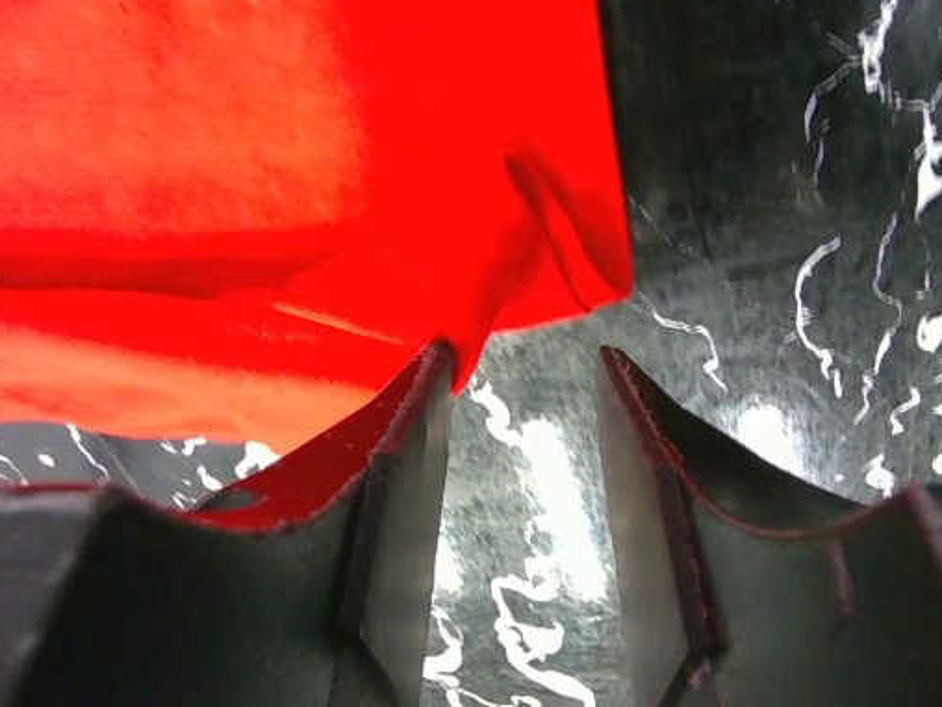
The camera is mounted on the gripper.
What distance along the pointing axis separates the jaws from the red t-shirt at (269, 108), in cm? I'd say 4.0 cm.
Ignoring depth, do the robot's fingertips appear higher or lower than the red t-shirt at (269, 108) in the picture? The robot's fingertips are lower in the picture.
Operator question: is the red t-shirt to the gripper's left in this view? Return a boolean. true
